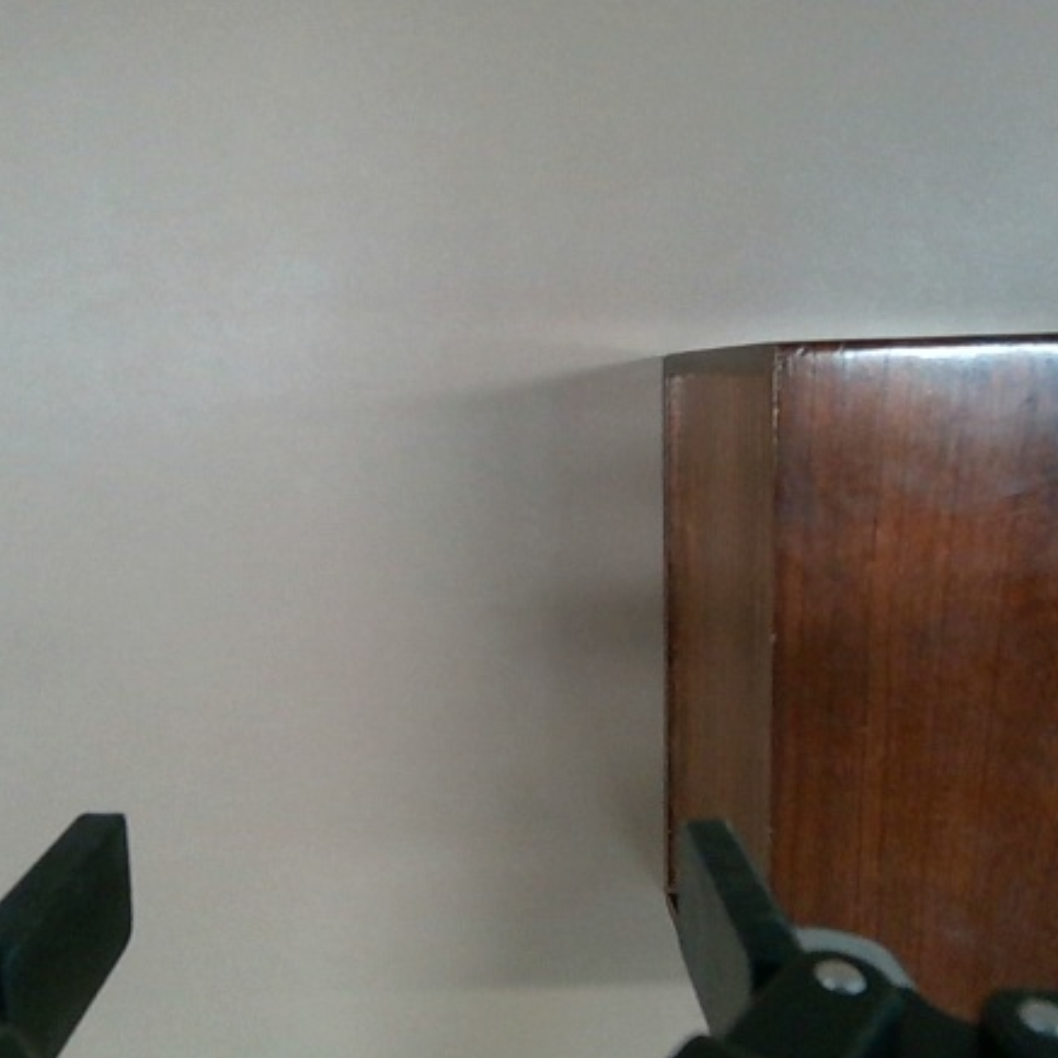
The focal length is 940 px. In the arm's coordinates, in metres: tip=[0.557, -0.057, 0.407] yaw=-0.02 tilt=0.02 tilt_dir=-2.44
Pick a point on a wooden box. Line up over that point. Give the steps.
Wooden box: at (947, 553)
Going straight down, the gripper lands at: (457, 547)
Error right in the picture ≈ 0.194 m
Error up in the picture ≈ 0.024 m
Picture right, in the arm's axes = (cos(yaw), sin(yaw)) = (cos(-0.02), sin(-0.02)) = (1.000, -0.020)
Picture up, in the arm's axes = (-sin(yaw), cos(yaw)) = (0.020, 1.000)
Move = error right × picture right + error up × picture up = 0.194 × (1.000, -0.020) + 0.024 × (0.020, 1.000) = (0.194, 0.020) m
Target = tip + move = (0.557, -0.057) + (0.194, 0.020) = (0.751, -0.037) m
Length of the move = √(0.194² + 0.020²) = 0.195 m
Already lined up (within 0.02 m)? 0.195 ≥ 0.02, so no
